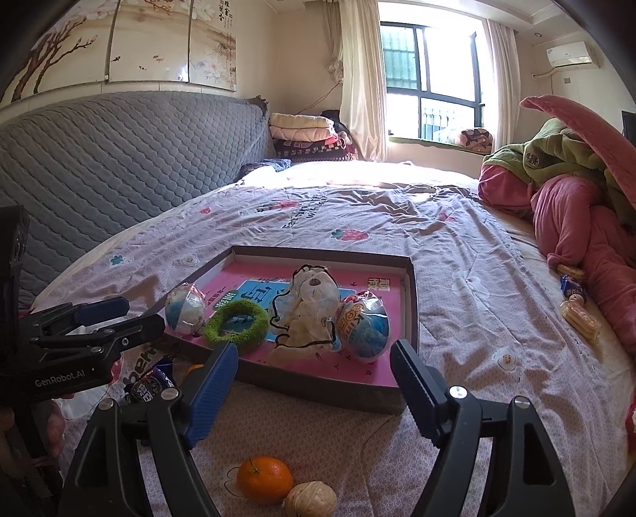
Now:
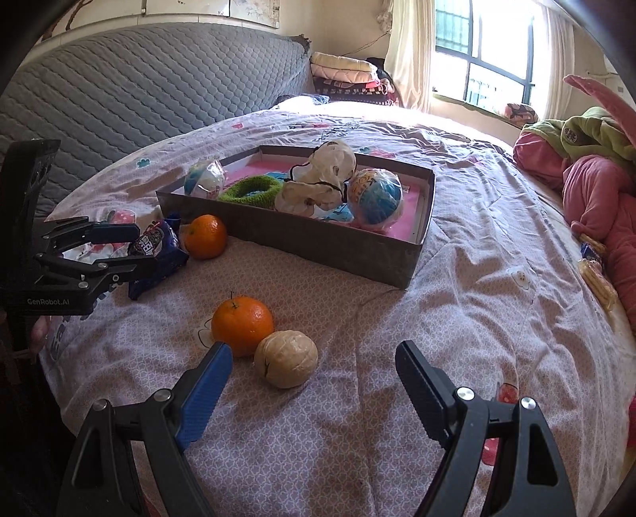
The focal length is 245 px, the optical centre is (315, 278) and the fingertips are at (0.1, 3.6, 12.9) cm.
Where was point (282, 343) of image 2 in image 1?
[308, 500]
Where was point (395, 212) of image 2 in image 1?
[385, 347]
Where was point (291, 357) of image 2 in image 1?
[318, 510]
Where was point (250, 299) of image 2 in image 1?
[267, 459]
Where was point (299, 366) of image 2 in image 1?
[325, 513]
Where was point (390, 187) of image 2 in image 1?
[378, 321]
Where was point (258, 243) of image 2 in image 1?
[256, 385]
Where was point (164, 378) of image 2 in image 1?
out of view
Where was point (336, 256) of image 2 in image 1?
[334, 399]
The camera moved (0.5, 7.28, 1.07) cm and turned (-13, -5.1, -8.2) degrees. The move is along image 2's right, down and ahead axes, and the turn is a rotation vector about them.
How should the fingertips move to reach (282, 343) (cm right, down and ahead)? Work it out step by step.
In image 1: (308, 500)
Lens distortion: too large to triangulate
Depth by eye ≈ 11.8 cm
Right of the camera = (x - centre x) * depth / focal length = (282 - 315) * 11.8 / 245 = -1.6 cm
Down from the camera = (y - centre y) * depth / focal length = (343 - 278) * 11.8 / 245 = 3.1 cm
From the fingertips = (right, down, depth) - fingertips = (-1.6, 3.1, 11.8) - (0.1, 3.6, 12.9) = (-1.7, -0.5, -1.1) cm
Between the fingers? yes
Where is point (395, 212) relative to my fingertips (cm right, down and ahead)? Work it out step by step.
In image 1: (385, 347)
Lens distortion: too large to triangulate
Depth by eye ≈ 17.9 cm
Right of the camera ≈ 6.2 cm
Down from the camera ≈ -5.1 cm
From the fingertips = (right, down, depth) - fingertips = (6.2, -5.1, 17.9) - (0.1, 3.6, 12.9) = (6.1, -8.7, 5.0) cm
Between the fingers? no
